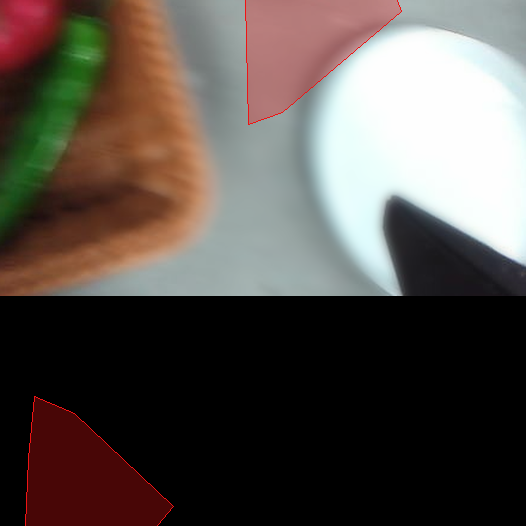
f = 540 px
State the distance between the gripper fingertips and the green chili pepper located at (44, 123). approximately 0.190 meters
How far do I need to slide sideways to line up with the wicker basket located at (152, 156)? left by 0.020 meters
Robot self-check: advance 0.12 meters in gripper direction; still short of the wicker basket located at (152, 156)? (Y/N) Y
